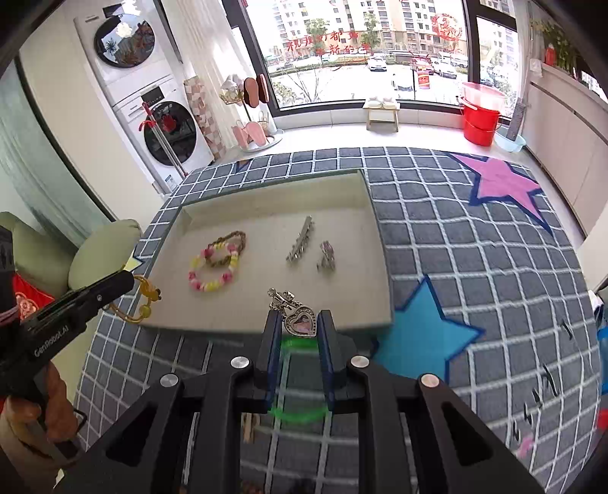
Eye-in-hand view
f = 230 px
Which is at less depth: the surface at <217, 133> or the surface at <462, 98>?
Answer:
The surface at <462, 98>
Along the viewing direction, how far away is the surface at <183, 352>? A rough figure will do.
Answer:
0.23 m
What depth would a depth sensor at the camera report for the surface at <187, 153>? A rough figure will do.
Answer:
1.48 m
